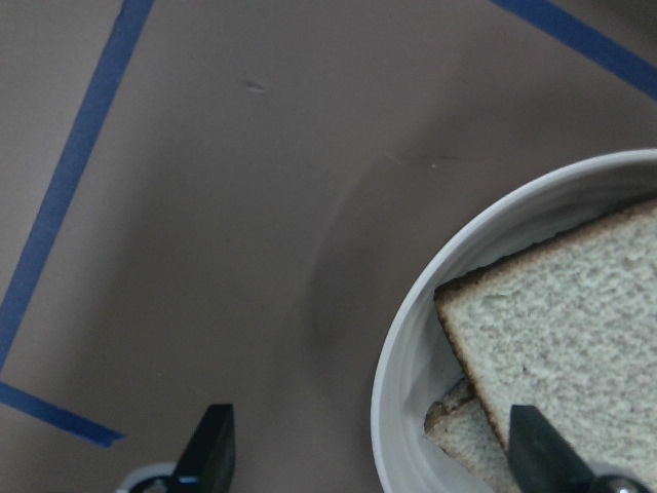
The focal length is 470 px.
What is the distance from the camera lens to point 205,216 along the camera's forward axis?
7.43 inches

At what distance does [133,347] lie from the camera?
20.1cm

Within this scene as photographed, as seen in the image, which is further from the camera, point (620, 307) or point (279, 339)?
point (279, 339)

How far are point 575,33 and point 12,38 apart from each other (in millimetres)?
207

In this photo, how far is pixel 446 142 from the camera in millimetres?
184

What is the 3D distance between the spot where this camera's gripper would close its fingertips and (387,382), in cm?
2.5

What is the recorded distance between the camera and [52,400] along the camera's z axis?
206 millimetres

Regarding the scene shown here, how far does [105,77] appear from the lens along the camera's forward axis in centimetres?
17.6

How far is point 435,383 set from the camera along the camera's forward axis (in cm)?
20.6

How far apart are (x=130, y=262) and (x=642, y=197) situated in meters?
0.200

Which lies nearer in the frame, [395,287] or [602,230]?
[602,230]

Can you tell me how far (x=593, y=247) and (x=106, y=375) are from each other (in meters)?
0.202

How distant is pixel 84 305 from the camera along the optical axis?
0.196 metres

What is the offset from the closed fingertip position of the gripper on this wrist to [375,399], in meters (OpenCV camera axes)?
(0.004, 0.000, 0.020)

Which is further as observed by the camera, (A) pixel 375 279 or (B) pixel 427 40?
(A) pixel 375 279

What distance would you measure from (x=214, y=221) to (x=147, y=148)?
1.46 inches

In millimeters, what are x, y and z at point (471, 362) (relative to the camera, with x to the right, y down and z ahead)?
(52, 44, 179)

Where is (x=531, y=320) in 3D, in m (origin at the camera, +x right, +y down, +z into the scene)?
(0.073, 0.028, 0.175)

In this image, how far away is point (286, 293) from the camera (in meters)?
0.197

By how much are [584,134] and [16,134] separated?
0.218 metres

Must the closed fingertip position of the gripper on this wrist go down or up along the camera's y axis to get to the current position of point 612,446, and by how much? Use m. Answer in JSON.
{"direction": "down", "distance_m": 0.020}

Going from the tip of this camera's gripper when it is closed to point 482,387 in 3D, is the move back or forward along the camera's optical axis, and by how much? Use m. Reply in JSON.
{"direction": "forward", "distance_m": 0.020}

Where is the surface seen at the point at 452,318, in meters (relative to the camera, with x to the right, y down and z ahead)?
(0.044, 0.027, 0.177)

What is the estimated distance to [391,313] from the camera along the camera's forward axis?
0.200 m

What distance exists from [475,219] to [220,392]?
0.130 metres
